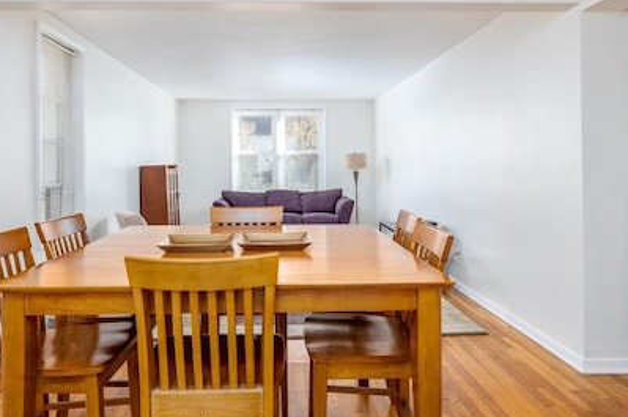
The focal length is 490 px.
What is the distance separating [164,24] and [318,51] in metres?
1.59

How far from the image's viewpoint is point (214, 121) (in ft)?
26.3

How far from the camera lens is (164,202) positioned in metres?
5.61

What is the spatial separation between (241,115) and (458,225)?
451 cm

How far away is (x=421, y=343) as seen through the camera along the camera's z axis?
168 centimetres

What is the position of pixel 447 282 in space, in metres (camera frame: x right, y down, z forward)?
(0.42, 0.23, 1.63)

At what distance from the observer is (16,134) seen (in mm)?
2996

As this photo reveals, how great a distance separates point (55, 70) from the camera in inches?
146

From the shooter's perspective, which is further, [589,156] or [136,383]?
[589,156]

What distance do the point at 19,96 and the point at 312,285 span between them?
2.55m

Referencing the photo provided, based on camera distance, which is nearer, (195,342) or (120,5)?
(195,342)

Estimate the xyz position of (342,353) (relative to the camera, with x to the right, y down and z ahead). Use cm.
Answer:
(9, 50, 178)

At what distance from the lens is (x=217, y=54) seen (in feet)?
15.5

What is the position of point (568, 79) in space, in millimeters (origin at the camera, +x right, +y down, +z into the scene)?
(1520, -780, 2982)

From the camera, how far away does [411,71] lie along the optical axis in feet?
19.3

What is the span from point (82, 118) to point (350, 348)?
320 cm

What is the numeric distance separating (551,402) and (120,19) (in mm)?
3643

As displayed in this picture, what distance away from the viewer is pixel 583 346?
9.89 ft

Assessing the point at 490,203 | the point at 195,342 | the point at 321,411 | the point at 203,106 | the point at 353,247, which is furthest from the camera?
the point at 203,106

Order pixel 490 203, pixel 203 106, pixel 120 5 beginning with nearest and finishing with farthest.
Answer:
1. pixel 120 5
2. pixel 490 203
3. pixel 203 106

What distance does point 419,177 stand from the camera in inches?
236

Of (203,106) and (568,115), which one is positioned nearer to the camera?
(568,115)

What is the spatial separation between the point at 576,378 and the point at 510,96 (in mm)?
1938
